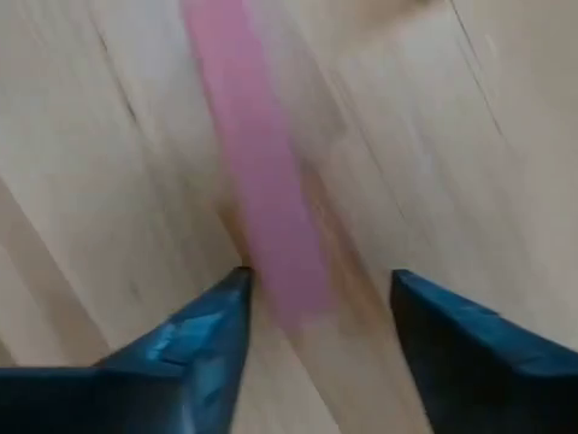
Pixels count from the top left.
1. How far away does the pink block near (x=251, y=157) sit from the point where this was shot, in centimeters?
10.0 centimeters
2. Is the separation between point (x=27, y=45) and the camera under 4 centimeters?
no
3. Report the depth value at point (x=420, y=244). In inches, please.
4.3 inches
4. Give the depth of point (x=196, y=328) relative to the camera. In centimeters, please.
7.0 centimeters
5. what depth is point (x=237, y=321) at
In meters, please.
0.088 meters
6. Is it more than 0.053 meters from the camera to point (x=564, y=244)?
yes
